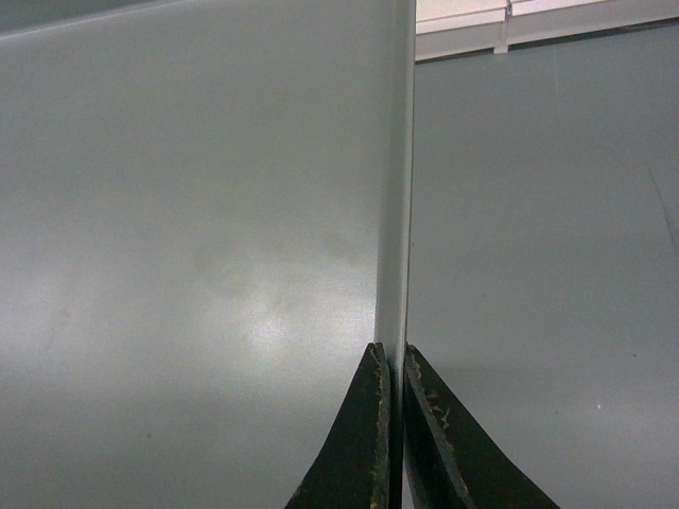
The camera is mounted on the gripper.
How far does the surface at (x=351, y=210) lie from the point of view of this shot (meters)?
~0.122 m
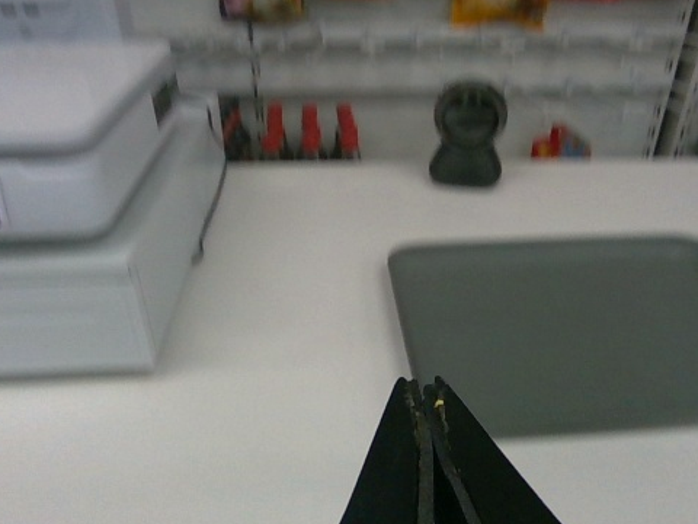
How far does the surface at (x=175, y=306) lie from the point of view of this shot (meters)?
~0.523 m
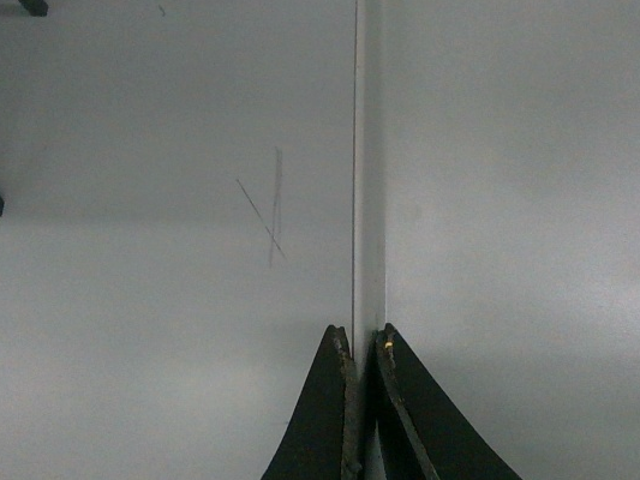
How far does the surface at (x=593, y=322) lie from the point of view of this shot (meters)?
~0.111 m
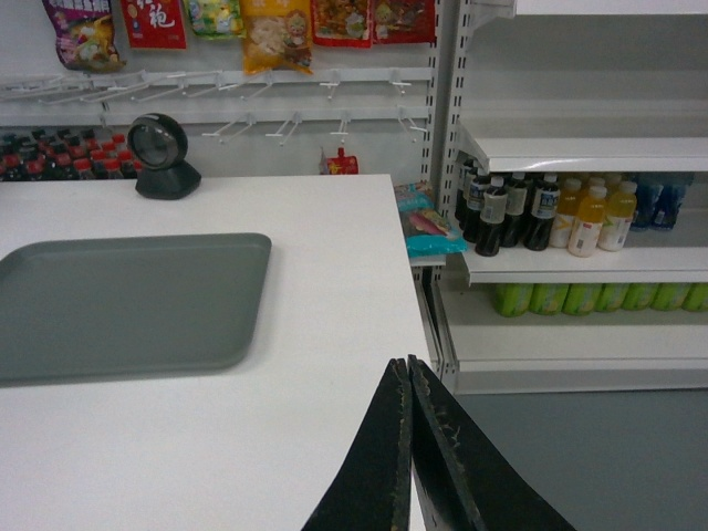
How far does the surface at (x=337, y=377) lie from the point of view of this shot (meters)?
~0.425 m
